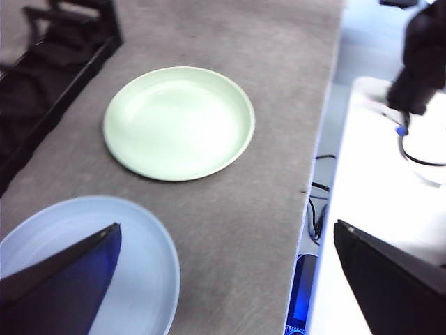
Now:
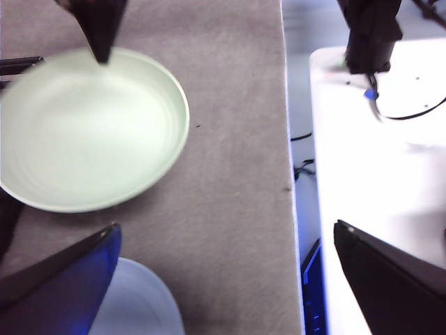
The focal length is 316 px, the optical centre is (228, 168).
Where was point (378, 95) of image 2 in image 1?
[407, 132]
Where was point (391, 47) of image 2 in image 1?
[431, 94]
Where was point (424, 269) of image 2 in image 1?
on the gripper
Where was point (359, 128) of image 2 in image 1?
[384, 157]
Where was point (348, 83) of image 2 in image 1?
[384, 114]
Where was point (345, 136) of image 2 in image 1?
[369, 161]
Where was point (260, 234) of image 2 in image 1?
[268, 223]
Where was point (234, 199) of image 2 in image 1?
[252, 186]
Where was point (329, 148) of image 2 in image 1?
[351, 167]
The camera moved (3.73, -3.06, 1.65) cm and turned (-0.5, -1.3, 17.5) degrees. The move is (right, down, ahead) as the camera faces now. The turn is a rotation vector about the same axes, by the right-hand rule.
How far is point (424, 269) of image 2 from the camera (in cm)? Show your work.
In image 1: it moves with the camera, so can't triangulate
Estimated depth ≈ 8.9 cm
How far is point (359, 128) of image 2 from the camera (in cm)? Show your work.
In image 1: (384, 157)
Lens distortion: small
Without the rotation = (384, 157) rotated by (0.5, 1.3, -17.5) degrees = (382, 106)
Disparity in x = 382 - 359 = 23 px
Pixels from centre = 382 - 228 = 154 px
Depth = (focal length * move right - pixels from centre * move ahead) / disparity = (316 * 3.73 - 154 * 1.65) / 23 = (1178.68 - 254.1) / 23 = 924.58 / 23 = 40.2 cm
